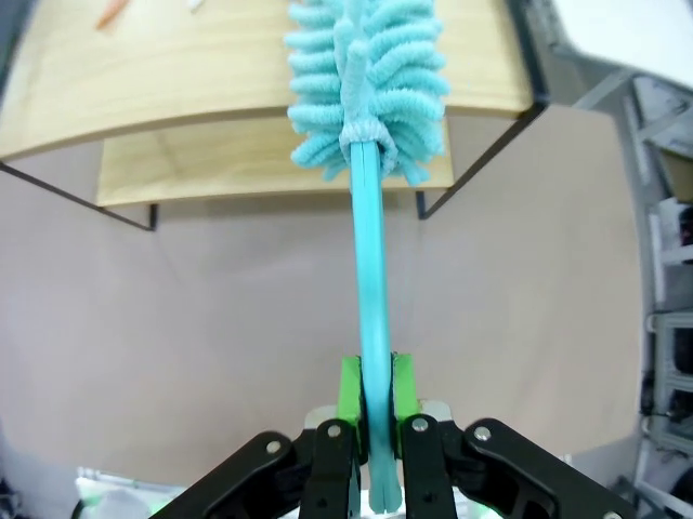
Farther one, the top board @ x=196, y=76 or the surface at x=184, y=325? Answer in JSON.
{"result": "surface at x=184, y=325"}
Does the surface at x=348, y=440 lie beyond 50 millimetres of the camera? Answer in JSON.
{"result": true}
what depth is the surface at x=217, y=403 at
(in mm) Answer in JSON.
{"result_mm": 520}
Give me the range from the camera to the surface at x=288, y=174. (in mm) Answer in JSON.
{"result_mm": 389}
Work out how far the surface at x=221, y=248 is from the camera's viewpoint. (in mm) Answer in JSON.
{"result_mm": 539}
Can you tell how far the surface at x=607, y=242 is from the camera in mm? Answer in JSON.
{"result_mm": 568}
